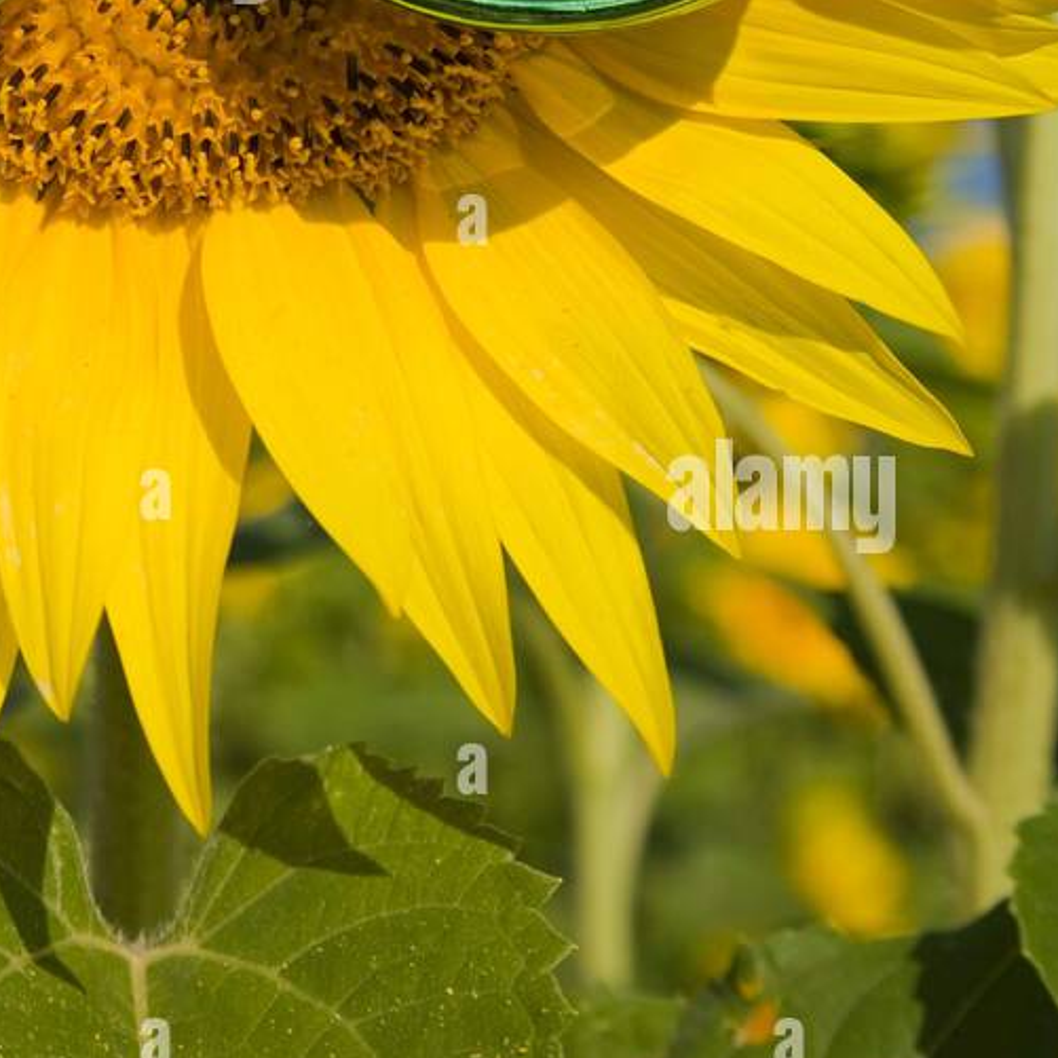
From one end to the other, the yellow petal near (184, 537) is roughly 2.3 inches.
